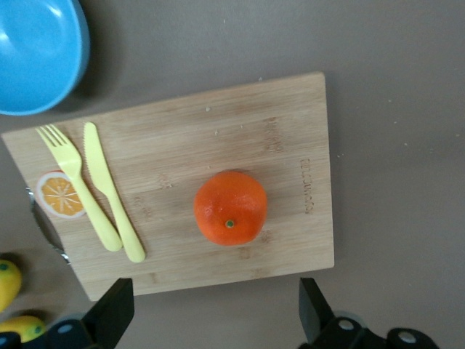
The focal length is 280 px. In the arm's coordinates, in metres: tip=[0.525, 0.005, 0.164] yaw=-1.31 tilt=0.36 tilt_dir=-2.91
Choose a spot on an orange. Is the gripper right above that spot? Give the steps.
Orange: pixel (229, 203)
Going straight down, the gripper lands at: (224, 194)
Gap right in the picture ≈ 0.005 m
Gap up in the picture ≈ -0.008 m
Picture right, in the arm's axes = (cos(yaw), sin(yaw)) = (cos(-1.31), sin(-1.31)) = (0.258, -0.966)
Picture up, in the arm's axes = (-sin(yaw), cos(yaw)) = (0.966, 0.258)
Move = gap right × picture right + gap up × picture up = 0.005 × (0.258, -0.966) + (-0.008) × (0.966, 0.258) = (-0.006, -0.007) m
Goal = tip + move = (0.525, 0.005) + (-0.006, -0.007) = (0.519, -0.002) m
Distance to move = √((-0.006)² + (-0.007)²) = 0.009 m
Lined up (within 0.02 m)? 0.009 < 0.02, so yes
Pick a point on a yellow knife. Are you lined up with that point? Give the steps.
Yellow knife: pixel (97, 166)
Going straight down, the gripper lands at: (224, 194)
Gap right in the picture ≈ -0.134 m
Gap up in the picture ≈ 0.012 m
Picture right, in the arm's axes = (cos(yaw), sin(yaw)) = (cos(-1.31), sin(-1.31)) = (0.258, -0.966)
Picture up, in the arm's axes = (-sin(yaw), cos(yaw)) = (0.966, 0.258)
Move = gap right × picture right + gap up × picture up = -0.134 × (0.258, -0.966) + 0.012 × (0.966, 0.258) = (-0.023, 0.133) m
Goal = tip + move = (0.525, 0.005) + (-0.023, 0.133) = (0.502, 0.138) m
Distance to move = √((-0.023)² + 0.133²) = 0.135 m
Lined up (within 0.02 m)? 0.135 ≥ 0.02, so no
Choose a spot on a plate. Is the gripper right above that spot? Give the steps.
Plate: pixel (44, 33)
Going straight down, the gripper lands at: (224, 194)
Gap right in the picture ≈ -0.156 m
Gap up in the picture ≈ 0.139 m
Picture right, in the arm's axes = (cos(yaw), sin(yaw)) = (cos(-1.31), sin(-1.31)) = (0.258, -0.966)
Picture up, in the arm's axes = (-sin(yaw), cos(yaw)) = (0.966, 0.258)
Move = gap right × picture right + gap up × picture up = -0.156 × (0.258, -0.966) + 0.139 × (0.966, 0.258) = (0.094, 0.187) m
Goal = tip + move = (0.525, 0.005) + (0.094, 0.187) = (0.619, 0.192) m
Distance to move = √(0.094² + 0.187²) = 0.209 m
Lined up (within 0.02 m)? 0.209 ≥ 0.02, so no
